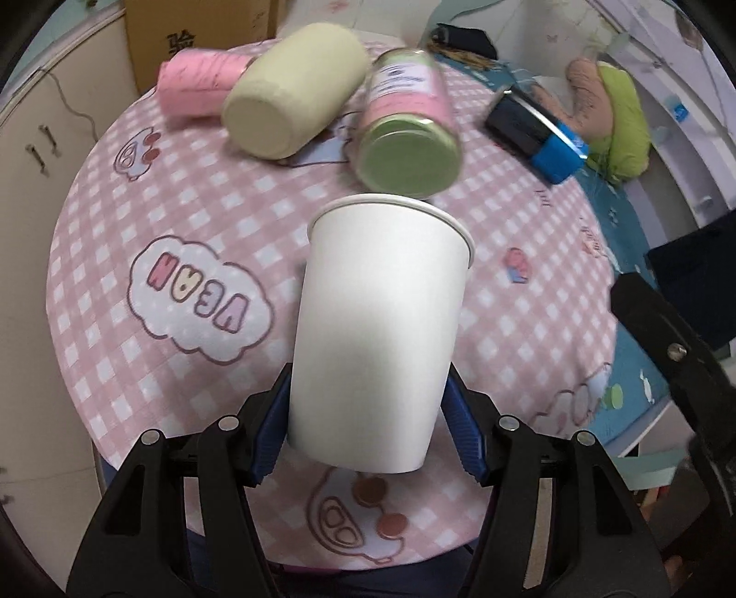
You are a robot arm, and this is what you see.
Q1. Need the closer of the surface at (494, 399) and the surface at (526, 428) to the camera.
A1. The closer one is the surface at (526, 428).

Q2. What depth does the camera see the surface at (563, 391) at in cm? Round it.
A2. It's roughly 17 centimeters from the lens.

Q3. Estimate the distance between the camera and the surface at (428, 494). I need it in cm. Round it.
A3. It's 13 centimeters away.

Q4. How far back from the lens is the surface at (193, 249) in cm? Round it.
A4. Roughly 14 centimeters from the viewpoint.

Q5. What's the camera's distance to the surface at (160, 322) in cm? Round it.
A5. About 12 centimeters from the camera.

